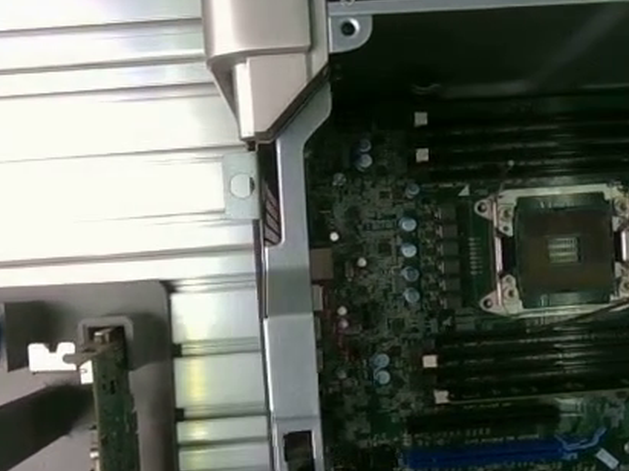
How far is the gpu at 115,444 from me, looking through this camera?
12.0 in.
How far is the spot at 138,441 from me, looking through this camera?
14.2 in.
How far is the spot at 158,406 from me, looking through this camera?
14.3 in.
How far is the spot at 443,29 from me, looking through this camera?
9.3 in.
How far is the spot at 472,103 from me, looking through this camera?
13.9 in.
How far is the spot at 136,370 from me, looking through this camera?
14.3 in.
